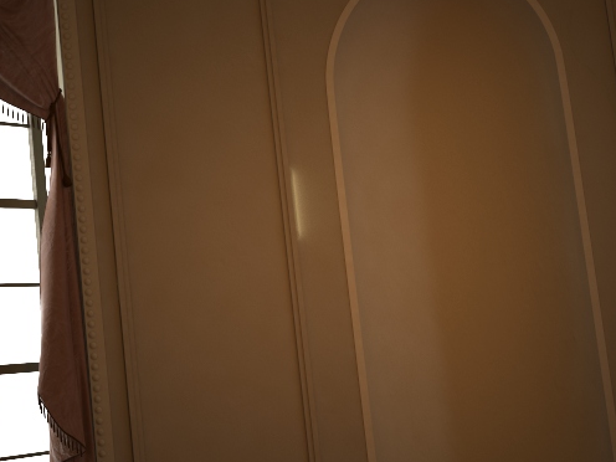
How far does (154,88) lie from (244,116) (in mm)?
360

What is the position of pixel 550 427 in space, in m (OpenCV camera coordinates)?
(1.01, 0.82, 4.56)

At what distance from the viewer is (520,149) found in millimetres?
4689

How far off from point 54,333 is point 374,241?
1.43m

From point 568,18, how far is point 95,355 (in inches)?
89.2

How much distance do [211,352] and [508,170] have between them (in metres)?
1.53

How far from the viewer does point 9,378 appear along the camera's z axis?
4.06 meters

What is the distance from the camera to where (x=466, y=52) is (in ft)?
15.8

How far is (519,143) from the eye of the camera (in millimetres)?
4696

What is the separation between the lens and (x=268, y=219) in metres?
4.29

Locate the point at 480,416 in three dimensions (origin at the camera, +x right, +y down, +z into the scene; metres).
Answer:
(0.73, 0.79, 4.68)

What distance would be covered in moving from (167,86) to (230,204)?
52 cm

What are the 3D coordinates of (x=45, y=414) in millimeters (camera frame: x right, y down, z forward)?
(-911, 636, 3836)

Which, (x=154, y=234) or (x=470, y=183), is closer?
(x=154, y=234)

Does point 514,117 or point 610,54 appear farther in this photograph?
point 514,117

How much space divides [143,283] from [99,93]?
74 centimetres

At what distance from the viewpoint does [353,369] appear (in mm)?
4244

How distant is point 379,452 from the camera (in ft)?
14.3

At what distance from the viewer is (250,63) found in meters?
4.37

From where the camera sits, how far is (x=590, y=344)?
4.32 m

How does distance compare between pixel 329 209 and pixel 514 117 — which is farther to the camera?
pixel 514 117
